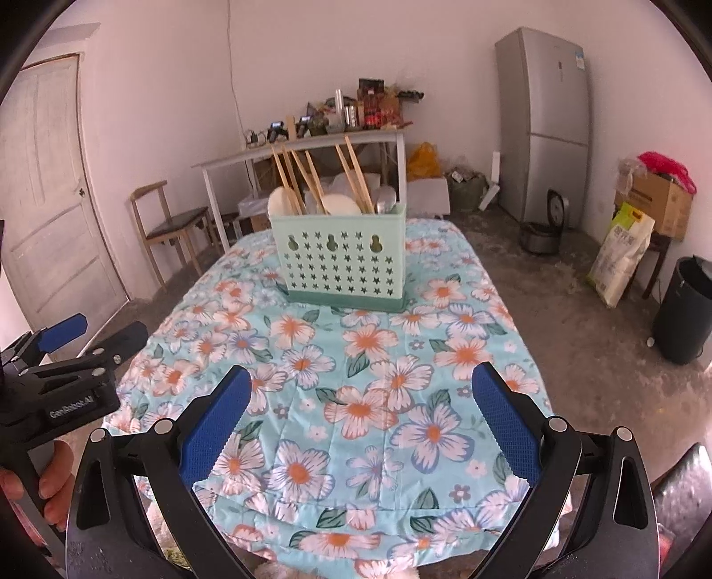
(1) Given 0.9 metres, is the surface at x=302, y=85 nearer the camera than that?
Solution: No
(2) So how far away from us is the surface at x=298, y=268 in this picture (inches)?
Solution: 15.2 inches
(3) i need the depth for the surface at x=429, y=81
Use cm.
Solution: 174.1 centimetres
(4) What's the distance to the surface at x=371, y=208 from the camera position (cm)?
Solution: 35.0 centimetres
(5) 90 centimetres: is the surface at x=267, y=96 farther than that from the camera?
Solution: Yes
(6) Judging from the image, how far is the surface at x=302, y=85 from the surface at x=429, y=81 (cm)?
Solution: 111.2 centimetres
